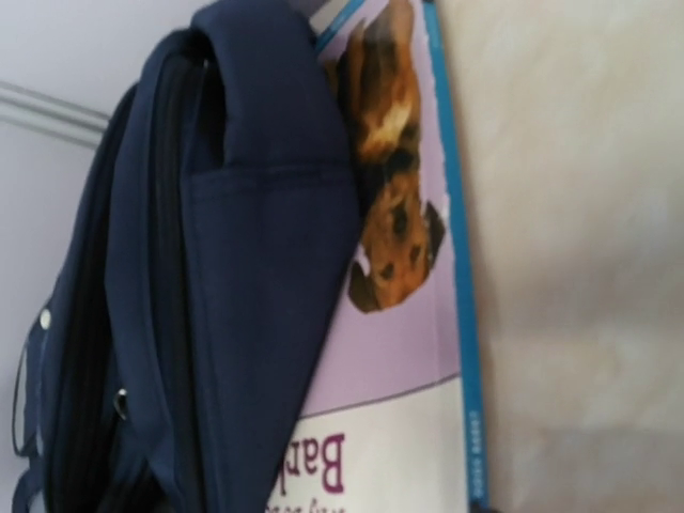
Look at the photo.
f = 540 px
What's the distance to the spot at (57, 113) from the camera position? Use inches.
19.1 in, roughly.
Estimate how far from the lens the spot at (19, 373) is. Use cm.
Somewhere near 49.2 cm.
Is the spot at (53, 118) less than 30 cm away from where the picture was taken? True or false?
false
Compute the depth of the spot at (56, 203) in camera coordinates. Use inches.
It's roughly 21.0 in from the lens.
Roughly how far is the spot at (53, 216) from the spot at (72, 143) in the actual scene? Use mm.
Looks like 80 mm.
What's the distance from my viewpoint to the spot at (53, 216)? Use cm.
The camera is 53.1 cm from the spot at (53, 216).
